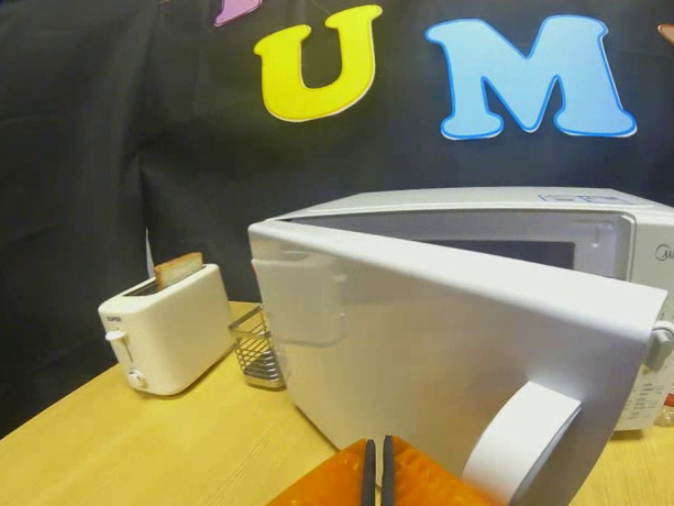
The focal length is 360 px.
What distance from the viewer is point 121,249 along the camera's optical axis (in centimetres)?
88.5

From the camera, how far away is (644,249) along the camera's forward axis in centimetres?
18.1

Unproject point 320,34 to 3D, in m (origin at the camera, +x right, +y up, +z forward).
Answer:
(-0.057, 0.562, 0.661)

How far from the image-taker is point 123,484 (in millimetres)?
263

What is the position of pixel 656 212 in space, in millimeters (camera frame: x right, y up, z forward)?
(230, 46, 187)

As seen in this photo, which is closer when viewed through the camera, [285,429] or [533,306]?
[533,306]

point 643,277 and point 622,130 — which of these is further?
point 622,130

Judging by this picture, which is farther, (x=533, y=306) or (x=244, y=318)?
(x=244, y=318)

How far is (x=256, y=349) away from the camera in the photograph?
19.32 inches

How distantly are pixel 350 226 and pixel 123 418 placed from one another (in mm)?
440

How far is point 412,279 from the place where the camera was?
0.490 feet

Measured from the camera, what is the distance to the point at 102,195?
82.3 centimetres

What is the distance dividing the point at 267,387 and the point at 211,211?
564mm

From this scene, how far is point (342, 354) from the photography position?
0.737 feet

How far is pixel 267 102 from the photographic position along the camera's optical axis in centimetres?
74.6

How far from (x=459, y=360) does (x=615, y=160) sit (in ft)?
1.900

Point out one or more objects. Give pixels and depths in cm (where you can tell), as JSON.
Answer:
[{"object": "white microwave", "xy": [666, 259], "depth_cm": 17.4}, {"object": "small wire basket", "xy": [256, 348]}, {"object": "round wooden table", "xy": [132, 461], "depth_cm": 30.6}, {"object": "curved white handle", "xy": [523, 444]}, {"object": "white toaster", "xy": [168, 330], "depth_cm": 45.6}]

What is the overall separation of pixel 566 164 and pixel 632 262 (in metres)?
0.413
